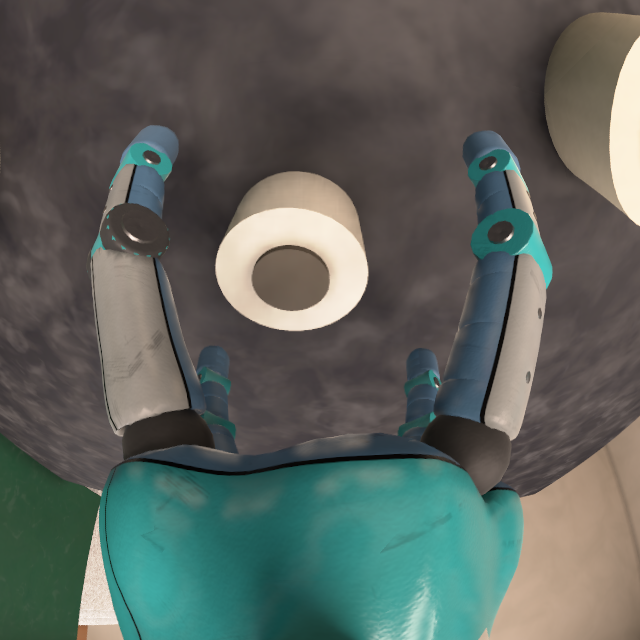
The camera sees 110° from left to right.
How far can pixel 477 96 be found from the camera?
106 mm

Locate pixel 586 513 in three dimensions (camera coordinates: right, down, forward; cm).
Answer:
(203.8, 148.0, 165.0)

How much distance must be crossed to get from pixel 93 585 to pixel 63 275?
1319 mm

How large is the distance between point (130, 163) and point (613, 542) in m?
3.199

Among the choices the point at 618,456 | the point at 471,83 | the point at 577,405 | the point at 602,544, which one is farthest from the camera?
the point at 618,456

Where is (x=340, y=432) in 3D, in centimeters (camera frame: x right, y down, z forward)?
(2.0, 10.7, 30.4)

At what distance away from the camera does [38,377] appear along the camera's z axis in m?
0.260

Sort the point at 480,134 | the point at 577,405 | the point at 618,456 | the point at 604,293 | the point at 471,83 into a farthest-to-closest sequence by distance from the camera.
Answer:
the point at 618,456 > the point at 577,405 > the point at 604,293 > the point at 471,83 > the point at 480,134

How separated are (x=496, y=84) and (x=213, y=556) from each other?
0.167 metres

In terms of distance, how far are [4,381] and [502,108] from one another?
52.7 centimetres

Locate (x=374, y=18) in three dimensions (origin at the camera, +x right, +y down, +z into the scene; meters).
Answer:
(0.020, -0.112, 0.087)

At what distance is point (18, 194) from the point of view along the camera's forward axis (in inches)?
4.98

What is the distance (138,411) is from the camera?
43 millimetres

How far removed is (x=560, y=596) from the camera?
4.104 feet

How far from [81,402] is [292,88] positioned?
0.354 metres

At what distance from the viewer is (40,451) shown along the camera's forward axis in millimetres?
460

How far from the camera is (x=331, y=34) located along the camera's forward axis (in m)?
0.092

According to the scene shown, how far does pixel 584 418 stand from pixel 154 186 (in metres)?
0.489

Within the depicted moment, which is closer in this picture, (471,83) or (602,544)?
(471,83)

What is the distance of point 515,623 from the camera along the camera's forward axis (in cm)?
119.7

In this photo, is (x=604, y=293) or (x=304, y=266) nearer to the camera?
(x=304, y=266)

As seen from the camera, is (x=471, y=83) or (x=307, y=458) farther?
(x=471, y=83)

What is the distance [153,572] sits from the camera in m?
0.028
